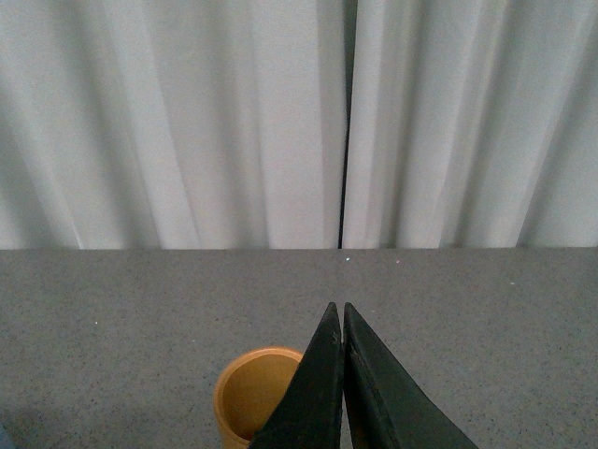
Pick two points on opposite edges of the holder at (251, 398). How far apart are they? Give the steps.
True size ≈ 7.4 cm
Edge pixels: (219, 431), (278, 347)
Size in pixels = √((278 - 219)² + (431 - 347)²) = 103 px
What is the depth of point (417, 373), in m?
0.43
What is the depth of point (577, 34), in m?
0.47
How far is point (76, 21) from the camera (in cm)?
49.7
